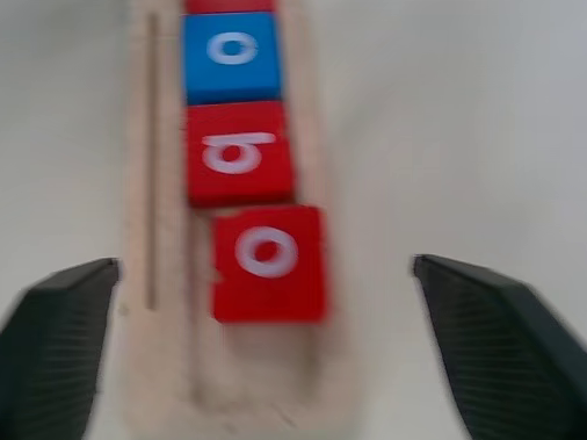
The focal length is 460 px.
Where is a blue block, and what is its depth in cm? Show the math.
Position in the image: (231, 49)
Endpoints: (183, 60), (277, 54)
Apparent size = sqrt((277 - 183)^2 + (60 - 54)^2) = 94 px
True size: about 3.0 cm
Depth = focal length * true size / apparent size = 460 * 3.0 / 94 = 14.7 cm
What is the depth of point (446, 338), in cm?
9.0
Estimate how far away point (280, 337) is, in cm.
12.2
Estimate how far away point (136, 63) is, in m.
0.150
